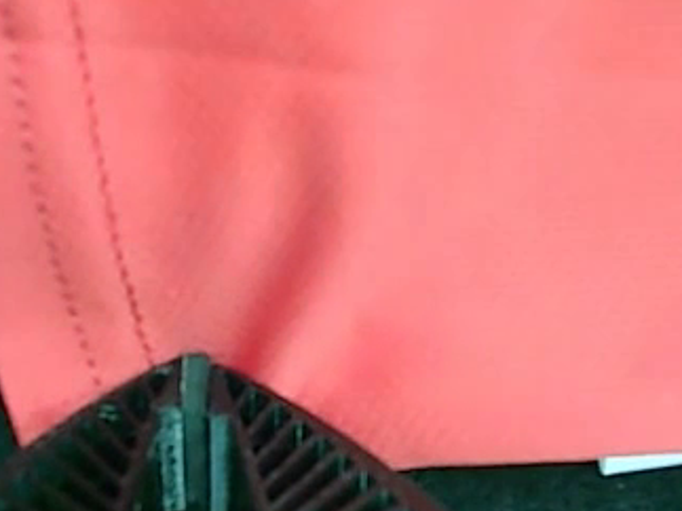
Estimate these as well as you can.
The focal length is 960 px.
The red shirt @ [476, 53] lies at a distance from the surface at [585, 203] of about 2.8 centimetres.
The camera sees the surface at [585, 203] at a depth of 14.1 centimetres.
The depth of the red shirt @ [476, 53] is 13.2 centimetres.
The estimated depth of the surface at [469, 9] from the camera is 12.9 centimetres.
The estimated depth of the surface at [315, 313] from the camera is 13.3 centimetres.
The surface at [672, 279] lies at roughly 14.7 centimetres from the camera.
